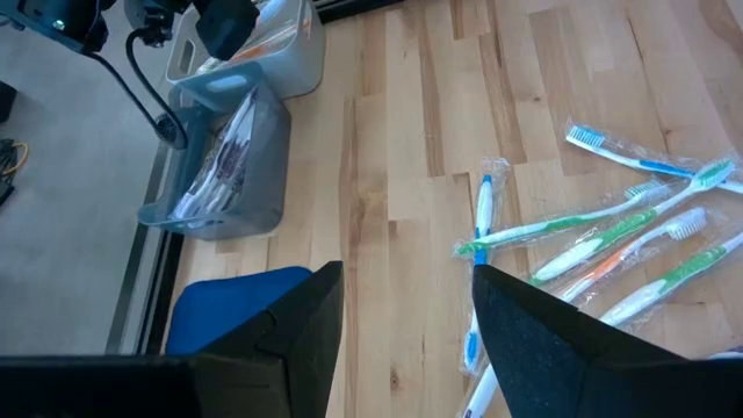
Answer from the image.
How far should the end effector advance along its axis to be level with the blue-and-white toothbrush at pixel x=584, y=137? Answer in a sentence.
Answer: The along-axis distance from the fingertips to the blue-and-white toothbrush at pixel x=584, y=137 works out to 26.3cm.
In the wrist-mounted camera's picture, how far above or below the tool's aim does the blue-and-white toothbrush at pixel x=584, y=137 appear? Answer in a sentence.
Answer: The vertical component of the blue-and-white toothbrush at pixel x=584, y=137's offset from the gripper axis, in the wrist image, is 0.1cm up.
Is the grey plastic bin at pixel x=251, y=216 less than 52cm from where the fingers end? Return a boolean.
Answer: True
Sideways adjustment for the blue-and-white toothbrush at pixel x=584, y=137? Answer in a sentence.
Answer: Measured sideways from the fingers, the position of the blue-and-white toothbrush at pixel x=584, y=137 is 18.9cm to the right.
